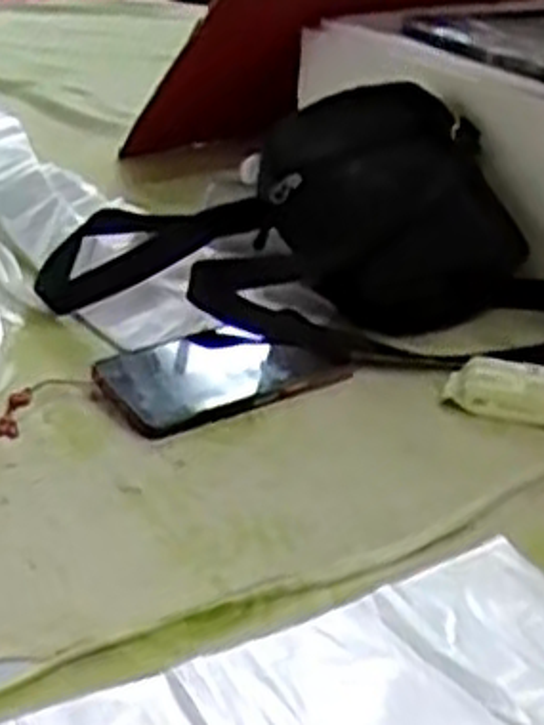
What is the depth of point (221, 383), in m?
0.719
